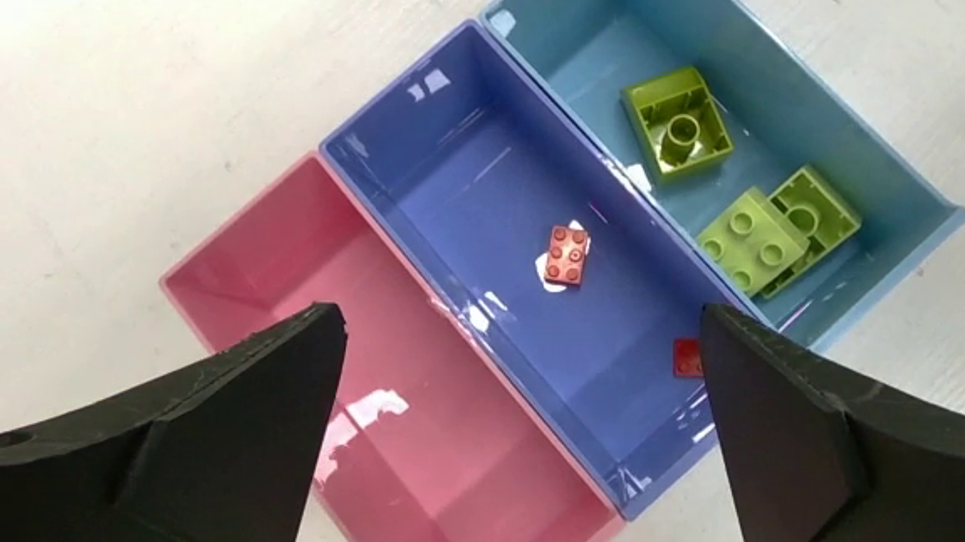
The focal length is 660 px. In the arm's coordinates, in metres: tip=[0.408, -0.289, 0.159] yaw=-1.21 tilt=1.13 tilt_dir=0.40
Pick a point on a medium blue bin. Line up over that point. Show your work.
Medium blue bin: pixel (621, 9)
Where the gripper would land: (558, 357)
Offset right in the picture ~ 0.033 m
Offset up in the picture ~ 0.156 m
Picture right, in the arm's axes = (cos(yaw), sin(yaw)) = (cos(-1.21), sin(-1.21)) = (0.353, -0.936)
Picture up, in the arm's axes = (-sin(yaw), cos(yaw)) = (0.936, 0.353)
Move = offset right * picture right + offset up * picture up = 0.033 * (0.353, -0.936) + 0.156 * (0.936, 0.353) = (0.158, 0.024) m
Goal = tip + move = (0.408, -0.289) + (0.158, 0.024) = (0.566, -0.265) m
Length of the move = sqrt(0.158**2 + 0.024**2) = 0.160 m
Lined up already (within 0.02 m)? 0.160 >= 0.02, so no
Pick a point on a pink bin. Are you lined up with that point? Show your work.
Pink bin: pixel (448, 487)
Where the gripper would land: (558, 357)
Offset right in the picture ~ -0.047 m
Offset up in the picture ~ -0.053 m
Picture right, in the arm's axes = (cos(yaw), sin(yaw)) = (cos(-1.21), sin(-1.21)) = (0.353, -0.936)
Picture up, in the arm's axes = (-sin(yaw), cos(yaw)) = (0.936, 0.353)
Move = offset right * picture right + offset up * picture up = -0.047 * (0.353, -0.936) + (-0.053) * (0.936, 0.353) = (-0.066, 0.025) m
Goal = tip + move = (0.408, -0.289) + (-0.066, 0.025) = (0.342, -0.264) m
Length of the move = sqrt((-0.066)**2 + 0.025**2) = 0.071 m
Lined up (within 0.02 m)? 0.071 >= 0.02, so no
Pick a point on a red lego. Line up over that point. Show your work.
Red lego: pixel (568, 245)
Where the gripper would land: (558, 357)
Offset right in the picture ~ 0.006 m
Offset up in the picture ~ 0.047 m
Picture right, in the arm's axes = (cos(yaw), sin(yaw)) = (cos(-1.21), sin(-1.21)) = (0.353, -0.936)
Picture up, in the arm's axes = (-sin(yaw), cos(yaw)) = (0.936, 0.353)
Move = offset right * picture right + offset up * picture up = 0.006 * (0.353, -0.936) + 0.047 * (0.936, 0.353) = (0.046, 0.011) m
Goal = tip + move = (0.408, -0.289) + (0.046, 0.011) = (0.454, -0.278) m
Length of the move = sqrt(0.046**2 + 0.011**2) = 0.047 m
Lined up already (within 0.02 m)? 0.047 >= 0.02, so no
